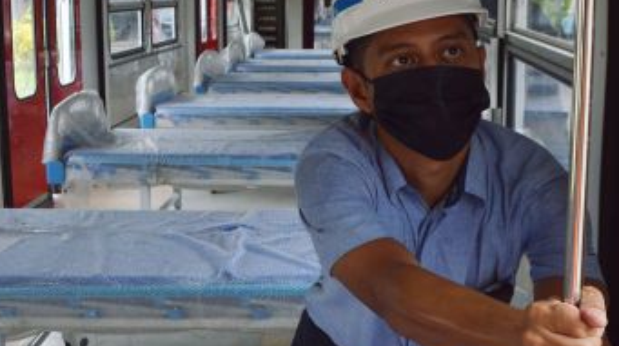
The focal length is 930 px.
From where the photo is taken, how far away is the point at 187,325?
355cm

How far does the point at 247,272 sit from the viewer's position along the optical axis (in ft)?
11.6

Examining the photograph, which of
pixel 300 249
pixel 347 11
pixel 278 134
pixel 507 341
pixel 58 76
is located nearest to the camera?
pixel 507 341

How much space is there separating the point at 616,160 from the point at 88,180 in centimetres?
438

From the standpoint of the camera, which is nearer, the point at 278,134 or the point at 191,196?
the point at 278,134

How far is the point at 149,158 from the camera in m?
6.05

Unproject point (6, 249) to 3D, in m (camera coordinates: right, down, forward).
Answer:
(-1.23, 0.31, 3.87)

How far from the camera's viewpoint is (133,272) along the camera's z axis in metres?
3.55

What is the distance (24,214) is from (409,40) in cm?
314

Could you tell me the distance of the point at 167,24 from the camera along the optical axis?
12.8 m

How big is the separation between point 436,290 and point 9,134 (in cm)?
628

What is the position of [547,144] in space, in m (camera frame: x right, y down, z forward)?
(1.24, -0.15, 4.80)

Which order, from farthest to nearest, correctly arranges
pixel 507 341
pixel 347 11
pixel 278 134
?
1. pixel 278 134
2. pixel 347 11
3. pixel 507 341

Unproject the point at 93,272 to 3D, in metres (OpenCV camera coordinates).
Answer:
(-0.81, 0.37, 3.55)

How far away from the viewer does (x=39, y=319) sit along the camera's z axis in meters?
3.51

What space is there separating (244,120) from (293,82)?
2.24m

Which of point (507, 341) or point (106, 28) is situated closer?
point (507, 341)

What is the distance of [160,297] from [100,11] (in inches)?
257

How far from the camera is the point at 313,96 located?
383 inches

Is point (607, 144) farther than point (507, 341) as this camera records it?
Yes

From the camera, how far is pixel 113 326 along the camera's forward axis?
3.57m

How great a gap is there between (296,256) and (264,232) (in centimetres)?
38

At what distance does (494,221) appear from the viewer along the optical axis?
1873 mm
